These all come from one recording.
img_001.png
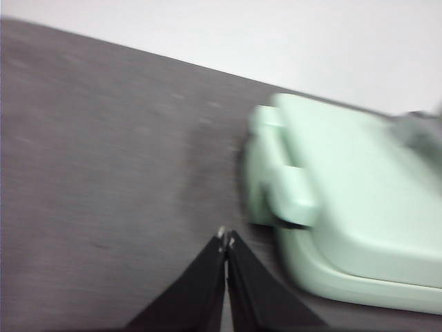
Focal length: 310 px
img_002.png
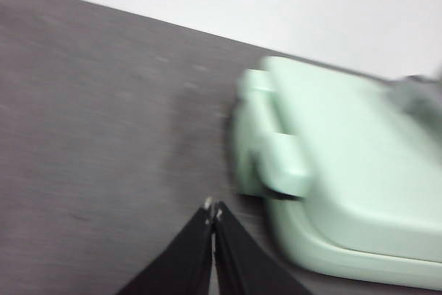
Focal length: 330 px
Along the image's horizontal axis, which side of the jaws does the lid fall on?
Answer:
Right.
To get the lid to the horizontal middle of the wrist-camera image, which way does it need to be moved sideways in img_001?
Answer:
Left.
